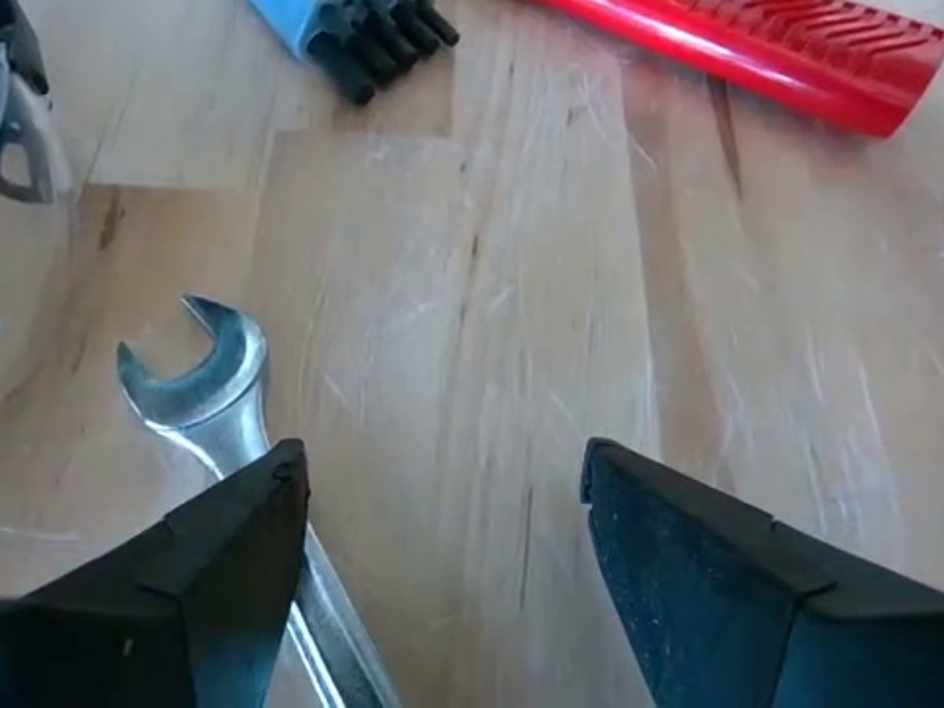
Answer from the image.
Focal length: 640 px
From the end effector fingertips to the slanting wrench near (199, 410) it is 5.1 cm.
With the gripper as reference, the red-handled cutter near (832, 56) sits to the right.
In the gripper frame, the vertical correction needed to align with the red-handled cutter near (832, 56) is 7.2 cm up.
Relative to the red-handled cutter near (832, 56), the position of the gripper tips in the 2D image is lower.
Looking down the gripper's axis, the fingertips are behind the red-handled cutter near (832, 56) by 6.7 cm.
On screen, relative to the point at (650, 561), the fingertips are higher.
